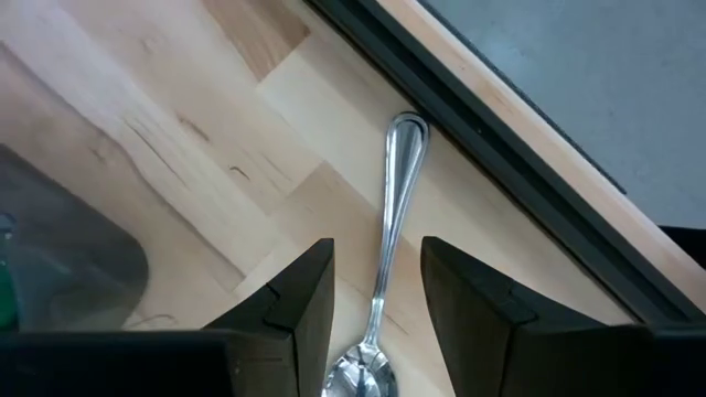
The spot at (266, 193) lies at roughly nineteen centimetres from the camera.
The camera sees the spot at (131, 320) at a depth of nineteen centimetres.
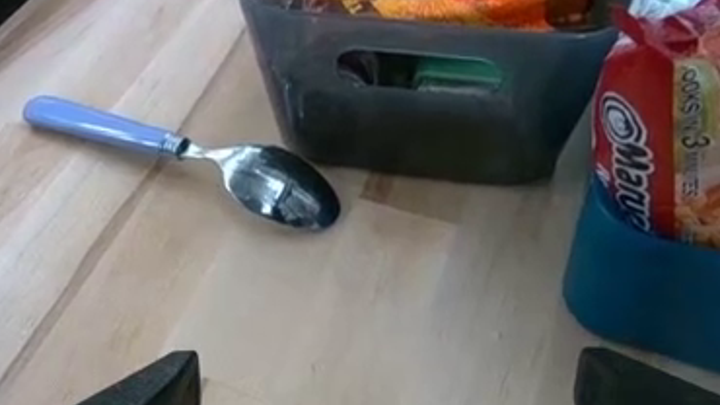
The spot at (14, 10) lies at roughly thirty-six centimetres from the camera.
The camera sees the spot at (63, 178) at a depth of twenty-eight centimetres.
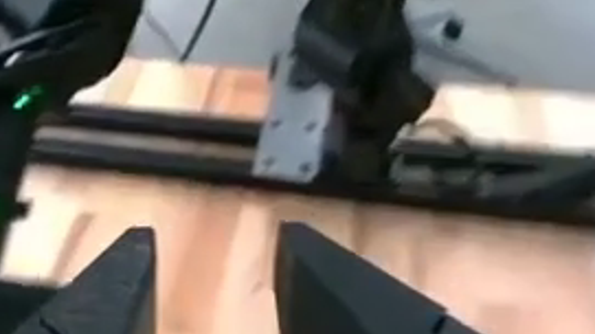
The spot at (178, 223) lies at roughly fifty-seven centimetres from the camera.
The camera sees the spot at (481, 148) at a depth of sixty-four centimetres.
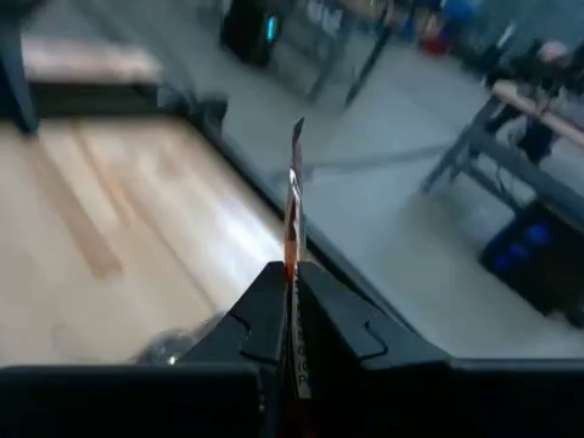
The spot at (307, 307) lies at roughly nine centimetres from the camera.
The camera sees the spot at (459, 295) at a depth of two hundred seventeen centimetres.
